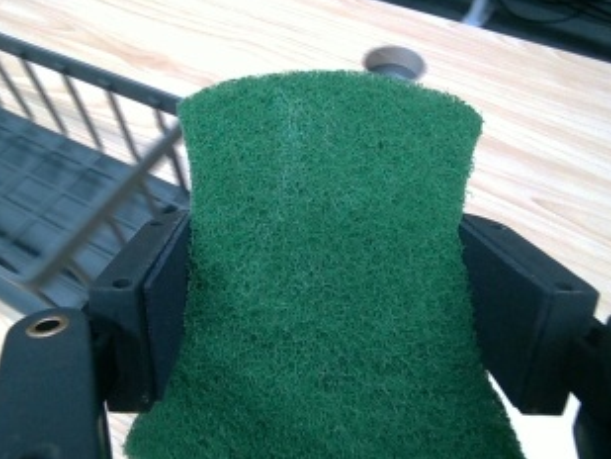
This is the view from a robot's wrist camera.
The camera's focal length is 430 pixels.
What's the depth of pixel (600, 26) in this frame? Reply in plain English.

Pixel (600, 26) sits about 1495 mm away.

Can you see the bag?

no

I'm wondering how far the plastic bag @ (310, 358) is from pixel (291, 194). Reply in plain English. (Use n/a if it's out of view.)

n/a

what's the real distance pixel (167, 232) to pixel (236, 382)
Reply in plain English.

I get 31 mm.

